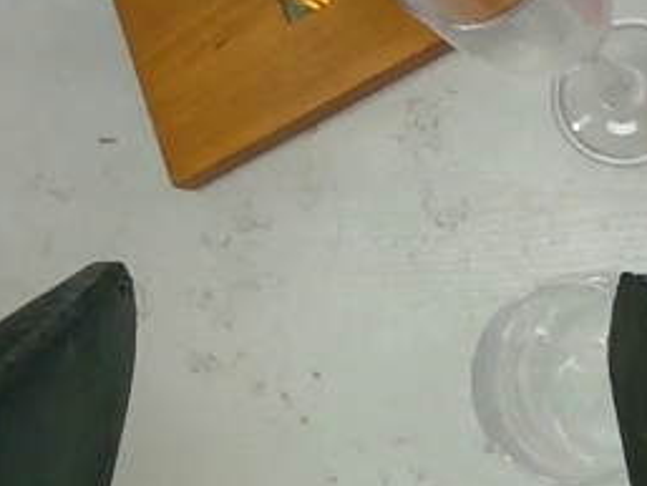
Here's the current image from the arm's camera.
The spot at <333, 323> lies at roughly 0.546 m from the camera.
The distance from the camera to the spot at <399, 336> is 0.529 m.
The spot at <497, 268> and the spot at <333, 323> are 0.089 m apart.
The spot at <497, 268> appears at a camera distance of 0.509 m.
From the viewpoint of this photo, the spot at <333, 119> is 0.555 m away.
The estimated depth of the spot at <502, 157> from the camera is 0.512 m.
